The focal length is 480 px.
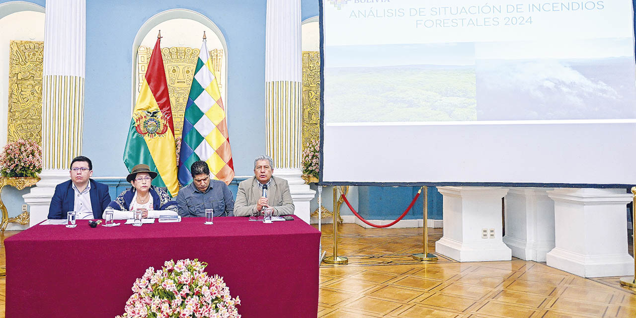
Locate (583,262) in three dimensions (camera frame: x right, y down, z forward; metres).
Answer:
(2.28, 0.89, 4.12)

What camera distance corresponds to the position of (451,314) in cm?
305

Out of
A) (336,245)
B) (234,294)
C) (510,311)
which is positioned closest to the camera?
(234,294)

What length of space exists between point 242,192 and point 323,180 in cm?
94

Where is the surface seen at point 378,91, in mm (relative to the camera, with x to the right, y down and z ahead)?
(534, -595, 4195)

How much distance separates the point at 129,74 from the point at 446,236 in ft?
14.1

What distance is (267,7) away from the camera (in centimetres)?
527

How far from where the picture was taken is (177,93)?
277 inches

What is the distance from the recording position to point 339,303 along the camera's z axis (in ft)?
10.9

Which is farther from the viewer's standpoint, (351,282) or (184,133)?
(184,133)

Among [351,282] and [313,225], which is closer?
[351,282]

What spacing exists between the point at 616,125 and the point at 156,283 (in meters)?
3.79

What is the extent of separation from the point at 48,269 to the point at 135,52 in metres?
4.50

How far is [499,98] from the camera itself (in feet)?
13.4

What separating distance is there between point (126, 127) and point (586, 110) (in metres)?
5.08

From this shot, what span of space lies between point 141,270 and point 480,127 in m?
2.99

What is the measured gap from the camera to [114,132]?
599cm

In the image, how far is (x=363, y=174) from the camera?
421 cm

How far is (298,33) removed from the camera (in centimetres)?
523

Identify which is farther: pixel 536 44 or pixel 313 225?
pixel 313 225

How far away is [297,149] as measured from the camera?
516 cm

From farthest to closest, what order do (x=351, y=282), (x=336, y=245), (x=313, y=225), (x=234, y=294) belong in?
(x=313, y=225) > (x=336, y=245) > (x=351, y=282) > (x=234, y=294)

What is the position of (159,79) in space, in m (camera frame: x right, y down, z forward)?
(-1.61, -0.81, 4.88)
